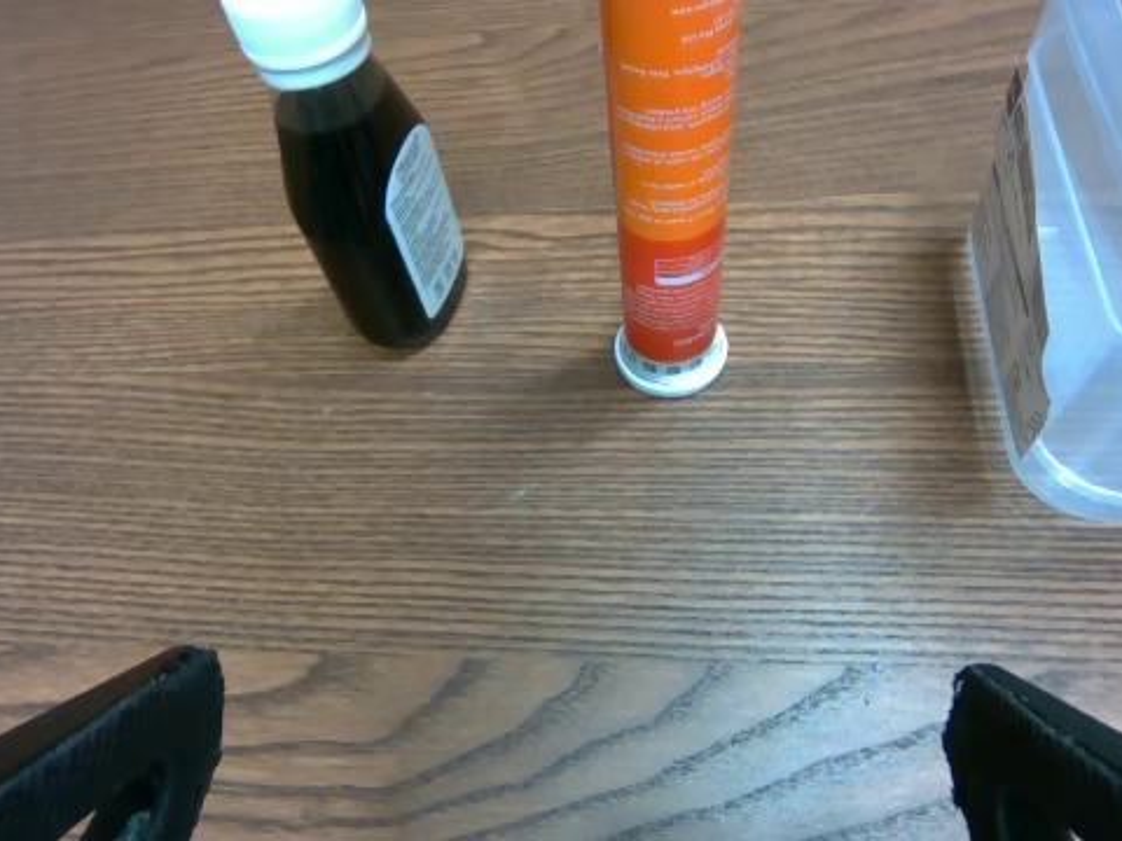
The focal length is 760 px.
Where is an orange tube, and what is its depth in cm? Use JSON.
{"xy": [669, 36], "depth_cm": 13.7}
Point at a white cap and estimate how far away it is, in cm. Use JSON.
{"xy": [302, 36], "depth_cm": 16.8}
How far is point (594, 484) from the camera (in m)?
0.22
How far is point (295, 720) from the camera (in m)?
0.19
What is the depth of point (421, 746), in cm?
18.3
